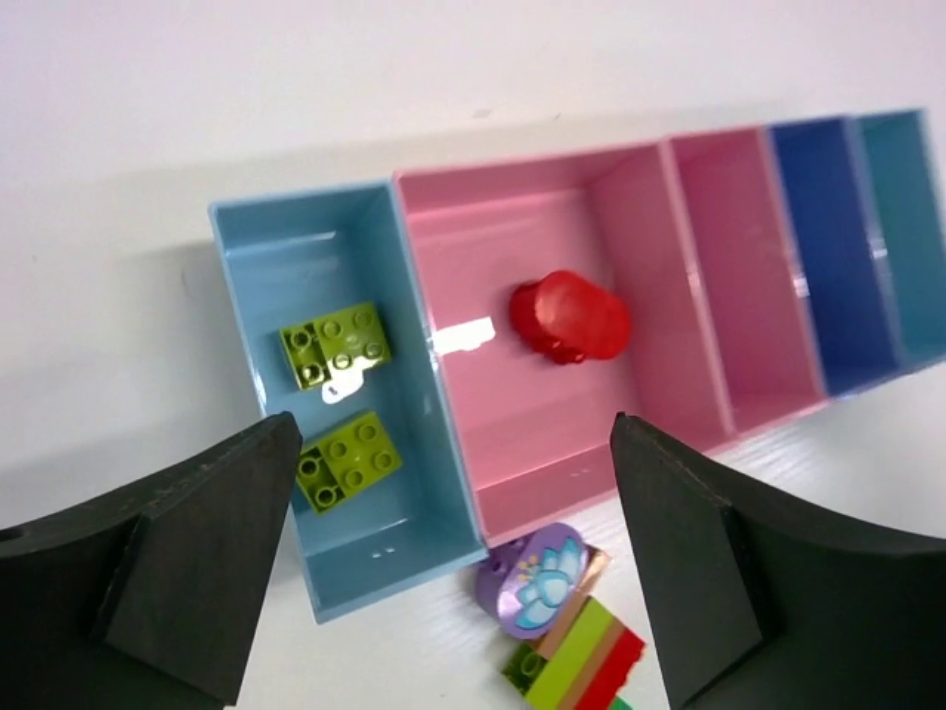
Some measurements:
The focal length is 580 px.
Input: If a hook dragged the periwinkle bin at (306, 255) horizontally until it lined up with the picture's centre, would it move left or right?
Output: right
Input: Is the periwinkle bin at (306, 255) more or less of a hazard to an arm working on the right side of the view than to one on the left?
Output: less
